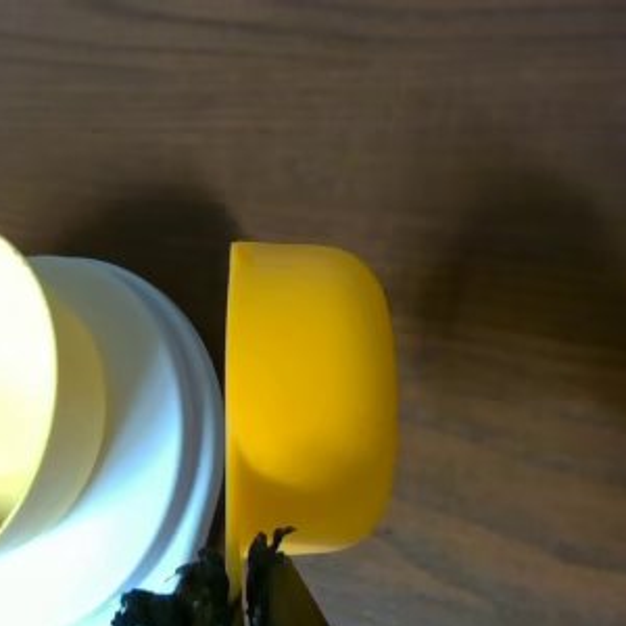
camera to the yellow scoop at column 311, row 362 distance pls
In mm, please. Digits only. 122
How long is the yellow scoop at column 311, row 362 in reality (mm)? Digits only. 62
